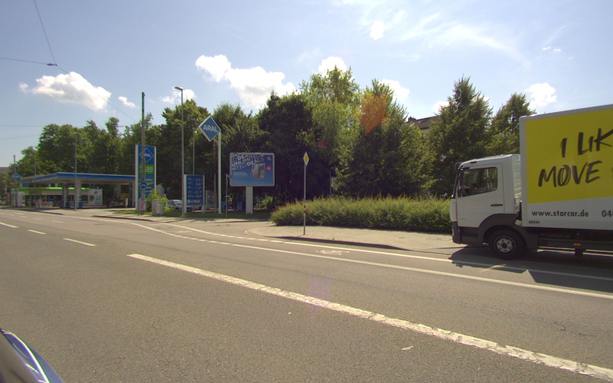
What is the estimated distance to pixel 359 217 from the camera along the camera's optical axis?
1597cm

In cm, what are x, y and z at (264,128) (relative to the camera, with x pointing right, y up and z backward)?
(-402, 596, -3283)

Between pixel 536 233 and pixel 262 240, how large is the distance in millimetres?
8591

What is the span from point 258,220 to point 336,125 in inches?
470

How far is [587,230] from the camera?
25.5ft

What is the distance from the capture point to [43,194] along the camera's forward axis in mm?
71931

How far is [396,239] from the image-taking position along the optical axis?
1177 centimetres

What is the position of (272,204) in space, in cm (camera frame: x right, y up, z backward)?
(-496, -184, -4919)

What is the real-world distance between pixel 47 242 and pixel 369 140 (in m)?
16.4

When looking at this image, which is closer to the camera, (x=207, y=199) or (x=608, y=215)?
(x=608, y=215)

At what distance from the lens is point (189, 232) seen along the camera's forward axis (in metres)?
16.3

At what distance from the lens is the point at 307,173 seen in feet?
121

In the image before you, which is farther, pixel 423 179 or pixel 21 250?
pixel 423 179

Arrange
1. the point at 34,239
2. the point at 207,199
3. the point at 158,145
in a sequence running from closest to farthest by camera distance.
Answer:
the point at 34,239, the point at 207,199, the point at 158,145

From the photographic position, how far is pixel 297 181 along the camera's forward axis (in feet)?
120

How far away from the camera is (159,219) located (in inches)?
1052

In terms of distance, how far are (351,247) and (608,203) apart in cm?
628

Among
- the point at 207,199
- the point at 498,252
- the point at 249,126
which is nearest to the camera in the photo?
the point at 498,252

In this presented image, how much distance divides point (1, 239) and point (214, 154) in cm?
2344

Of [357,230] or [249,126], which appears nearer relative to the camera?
[357,230]

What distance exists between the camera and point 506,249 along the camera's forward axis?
8.45 metres

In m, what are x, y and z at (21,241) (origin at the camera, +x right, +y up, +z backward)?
(-10.05, -1.72, -11.97)

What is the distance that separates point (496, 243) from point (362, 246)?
12.8 ft
